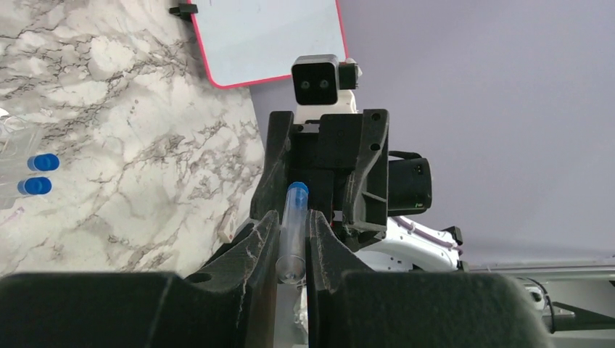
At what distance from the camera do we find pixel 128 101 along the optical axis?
411mm

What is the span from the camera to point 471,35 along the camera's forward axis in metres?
0.655

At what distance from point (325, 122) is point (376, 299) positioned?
0.839 ft

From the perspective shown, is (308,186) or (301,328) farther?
(301,328)

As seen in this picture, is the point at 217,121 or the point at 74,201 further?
the point at 217,121

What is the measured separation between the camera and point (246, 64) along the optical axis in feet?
1.882

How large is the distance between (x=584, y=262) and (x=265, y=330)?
38.30 inches

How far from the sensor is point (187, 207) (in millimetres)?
502

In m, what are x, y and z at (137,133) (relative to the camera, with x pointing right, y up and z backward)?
(-0.232, 0.059, -0.419)

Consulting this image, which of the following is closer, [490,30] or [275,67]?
[275,67]

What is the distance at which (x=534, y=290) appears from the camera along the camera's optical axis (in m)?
0.717

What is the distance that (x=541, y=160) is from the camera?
27.79 inches

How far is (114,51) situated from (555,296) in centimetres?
102.5

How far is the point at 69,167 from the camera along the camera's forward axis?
1.076ft

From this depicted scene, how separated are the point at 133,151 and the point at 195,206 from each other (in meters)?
0.145

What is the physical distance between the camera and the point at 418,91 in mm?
715

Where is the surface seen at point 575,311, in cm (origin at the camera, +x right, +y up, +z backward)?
(60.7, -30.6, -71.2)

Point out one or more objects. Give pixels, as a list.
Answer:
- clear blue-capped tube (292,231)
